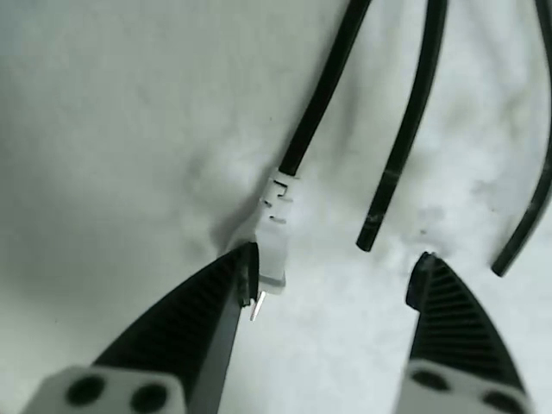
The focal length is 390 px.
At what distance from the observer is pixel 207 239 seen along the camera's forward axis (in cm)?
13.4

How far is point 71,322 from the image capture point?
0.152 m

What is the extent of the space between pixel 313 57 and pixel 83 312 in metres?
0.124

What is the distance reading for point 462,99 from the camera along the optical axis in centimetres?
11.1

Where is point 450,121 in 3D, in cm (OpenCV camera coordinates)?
(5.2, -2.3, 11.4)

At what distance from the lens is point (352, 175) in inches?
4.81

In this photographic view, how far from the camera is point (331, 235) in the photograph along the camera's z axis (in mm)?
133

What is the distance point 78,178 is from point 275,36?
7.5 cm

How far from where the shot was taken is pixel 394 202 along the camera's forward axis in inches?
4.97

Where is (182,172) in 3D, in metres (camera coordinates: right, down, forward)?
(-0.028, -0.009, 0.122)

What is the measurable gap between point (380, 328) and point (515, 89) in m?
0.094

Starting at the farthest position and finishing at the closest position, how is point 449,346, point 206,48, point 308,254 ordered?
point 308,254
point 206,48
point 449,346

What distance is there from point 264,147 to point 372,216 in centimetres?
4.2

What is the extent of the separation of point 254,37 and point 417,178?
64 millimetres

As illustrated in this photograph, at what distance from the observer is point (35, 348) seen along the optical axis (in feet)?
0.521

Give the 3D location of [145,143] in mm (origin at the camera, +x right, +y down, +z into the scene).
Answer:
(-38, -17, 118)

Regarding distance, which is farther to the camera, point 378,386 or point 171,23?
point 378,386

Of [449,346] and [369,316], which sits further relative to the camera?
[369,316]

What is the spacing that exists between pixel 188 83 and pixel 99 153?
36mm

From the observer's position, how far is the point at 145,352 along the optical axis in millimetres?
84

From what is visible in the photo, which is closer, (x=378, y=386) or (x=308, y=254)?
(x=308, y=254)

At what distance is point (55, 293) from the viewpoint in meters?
0.146

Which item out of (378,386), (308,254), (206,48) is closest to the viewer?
(206,48)
